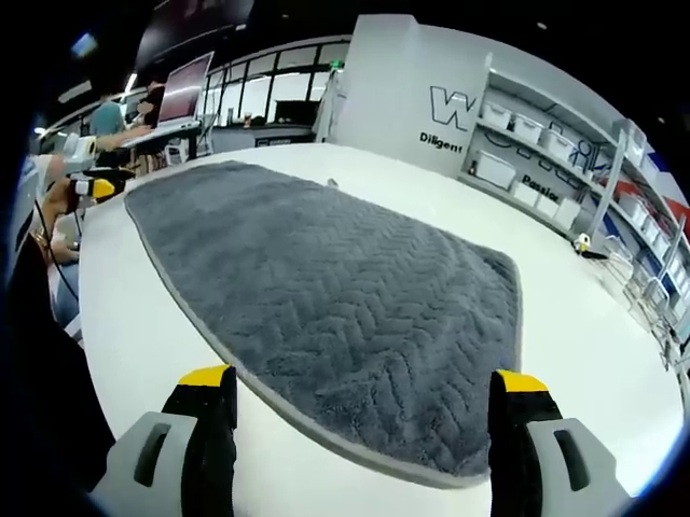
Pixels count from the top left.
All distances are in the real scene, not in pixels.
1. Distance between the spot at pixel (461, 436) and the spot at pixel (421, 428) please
roughly 3.0 centimeters
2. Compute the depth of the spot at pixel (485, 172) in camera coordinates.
roughly 186.4 centimeters
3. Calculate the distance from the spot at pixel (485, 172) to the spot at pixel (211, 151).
roughly 311.3 centimeters
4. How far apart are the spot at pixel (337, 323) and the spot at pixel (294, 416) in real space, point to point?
roughly 7.8 centimeters
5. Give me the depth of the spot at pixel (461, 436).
roughly 10.3 centimeters
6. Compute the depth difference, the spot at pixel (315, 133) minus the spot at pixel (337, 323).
roughly 220.6 centimeters
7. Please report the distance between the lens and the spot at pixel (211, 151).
roughly 210.4 centimeters
